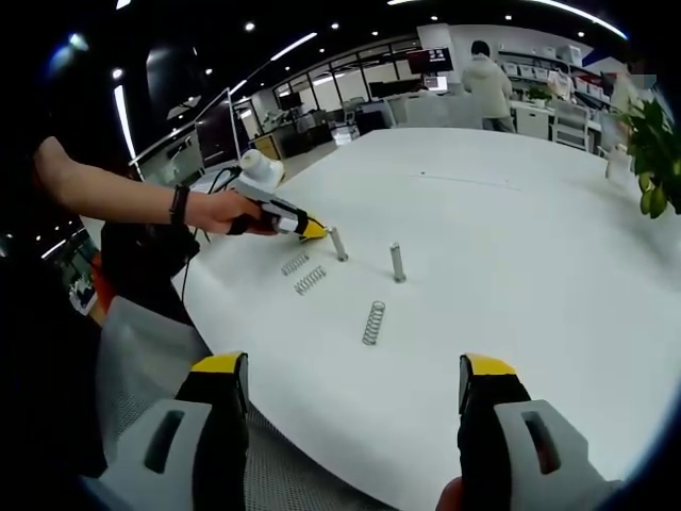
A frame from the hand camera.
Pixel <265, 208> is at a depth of 33.5 cm.
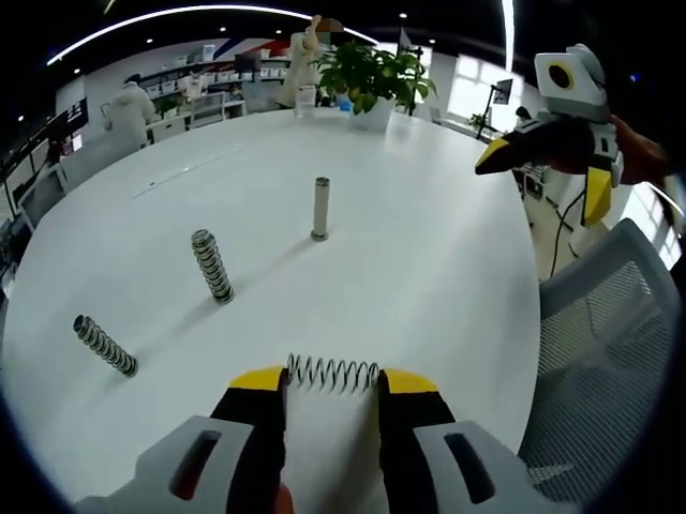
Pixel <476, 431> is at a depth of 4.8 cm.
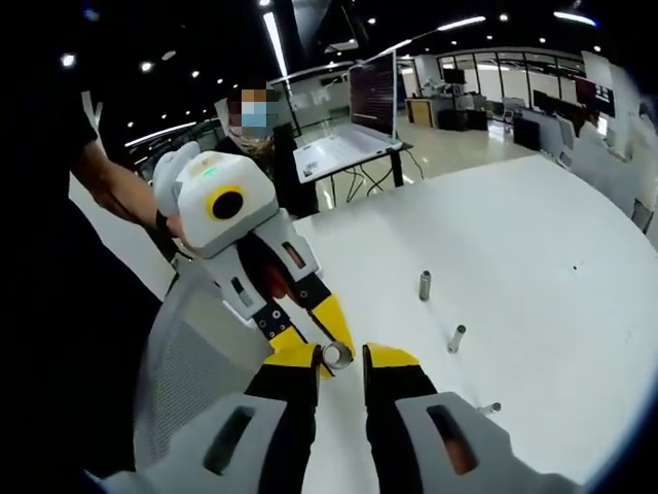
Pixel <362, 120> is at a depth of 59.9 cm.
